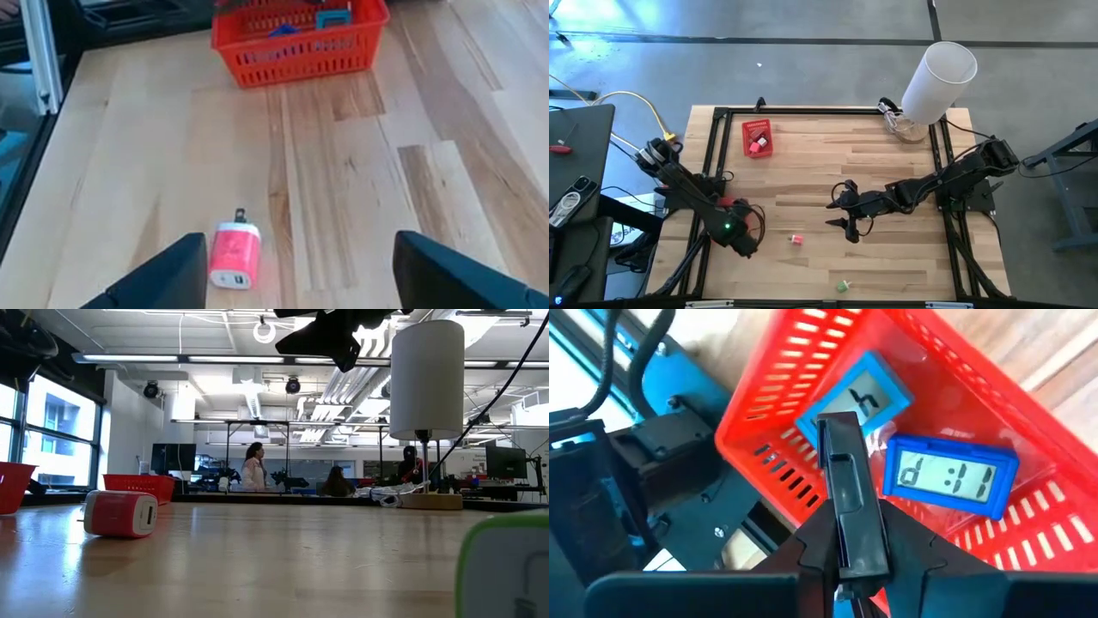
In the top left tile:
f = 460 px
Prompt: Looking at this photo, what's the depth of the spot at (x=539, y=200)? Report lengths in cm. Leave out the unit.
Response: 31.4

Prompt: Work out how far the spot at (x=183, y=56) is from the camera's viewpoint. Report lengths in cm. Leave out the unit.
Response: 50.1

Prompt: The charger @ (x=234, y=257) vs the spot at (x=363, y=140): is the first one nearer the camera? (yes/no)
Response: yes

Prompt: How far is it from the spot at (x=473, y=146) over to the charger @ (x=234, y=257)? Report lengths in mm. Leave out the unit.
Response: 202

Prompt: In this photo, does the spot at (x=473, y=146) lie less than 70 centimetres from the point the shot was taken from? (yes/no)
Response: yes

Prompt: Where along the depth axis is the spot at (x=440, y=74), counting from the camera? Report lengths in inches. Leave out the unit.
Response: 16.4

